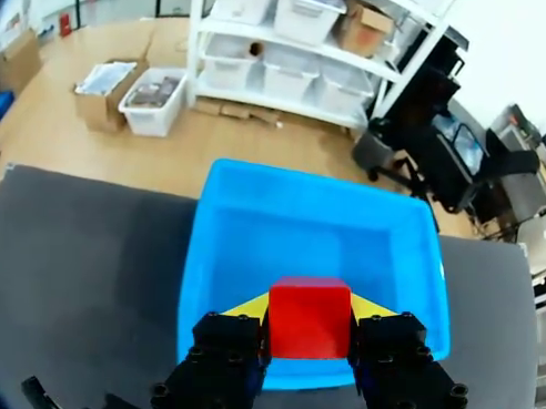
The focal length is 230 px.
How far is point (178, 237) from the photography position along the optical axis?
22.3cm

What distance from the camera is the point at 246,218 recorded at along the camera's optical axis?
24.2cm

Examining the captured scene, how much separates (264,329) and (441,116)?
178.9cm

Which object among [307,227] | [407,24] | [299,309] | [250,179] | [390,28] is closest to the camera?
[299,309]

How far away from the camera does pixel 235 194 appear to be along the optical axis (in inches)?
8.68

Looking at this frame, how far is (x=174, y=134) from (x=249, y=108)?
0.46 meters

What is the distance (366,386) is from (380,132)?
1.33m

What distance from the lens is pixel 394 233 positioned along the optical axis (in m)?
0.26

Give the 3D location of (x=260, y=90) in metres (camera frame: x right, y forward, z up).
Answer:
(-0.090, 1.211, 0.640)

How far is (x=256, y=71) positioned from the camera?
1189mm

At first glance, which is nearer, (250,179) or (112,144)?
(250,179)

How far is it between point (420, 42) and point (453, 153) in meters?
0.87

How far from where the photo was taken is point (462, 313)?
0.24 meters

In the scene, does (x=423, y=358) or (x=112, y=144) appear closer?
(x=423, y=358)

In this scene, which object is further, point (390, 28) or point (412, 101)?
point (412, 101)

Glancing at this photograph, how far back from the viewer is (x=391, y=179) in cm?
122.0

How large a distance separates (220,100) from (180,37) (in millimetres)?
1300

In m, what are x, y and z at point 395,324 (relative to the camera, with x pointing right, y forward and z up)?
(0.046, 0.073, -0.047)

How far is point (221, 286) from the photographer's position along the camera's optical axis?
8.14 inches

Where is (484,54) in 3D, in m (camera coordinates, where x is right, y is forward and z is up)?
(1.474, 0.899, 1.134)

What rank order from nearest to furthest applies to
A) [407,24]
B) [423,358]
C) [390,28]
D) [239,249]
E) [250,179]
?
[423,358], [250,179], [239,249], [390,28], [407,24]

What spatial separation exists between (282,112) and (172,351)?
4.702ft

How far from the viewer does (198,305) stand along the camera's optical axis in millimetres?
138
